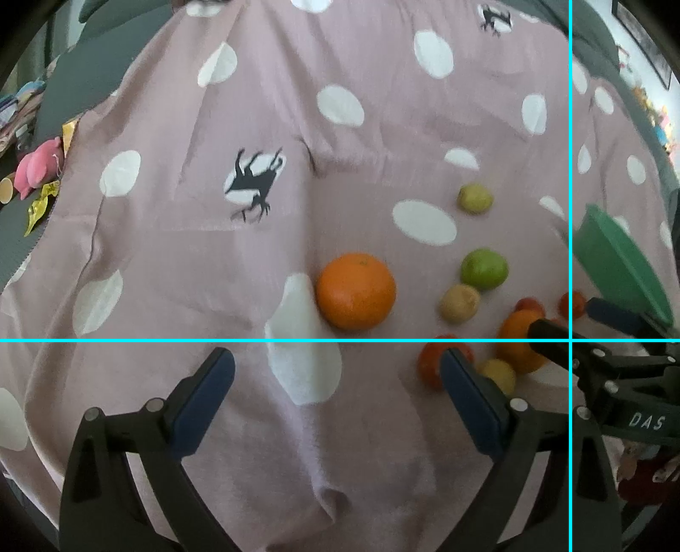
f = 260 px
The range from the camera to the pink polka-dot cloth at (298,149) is 23.8 cm.
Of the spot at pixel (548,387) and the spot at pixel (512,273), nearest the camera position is the spot at pixel (548,387).
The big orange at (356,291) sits 13.5 cm from the camera.
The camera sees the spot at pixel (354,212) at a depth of 23.8 cm.
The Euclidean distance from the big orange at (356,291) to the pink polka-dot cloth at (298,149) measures 17.9 cm.
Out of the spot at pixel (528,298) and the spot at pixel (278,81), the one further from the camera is the spot at pixel (278,81).
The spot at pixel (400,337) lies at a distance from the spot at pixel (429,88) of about 33.0 cm.
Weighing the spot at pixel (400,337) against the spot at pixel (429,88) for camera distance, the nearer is the spot at pixel (400,337).
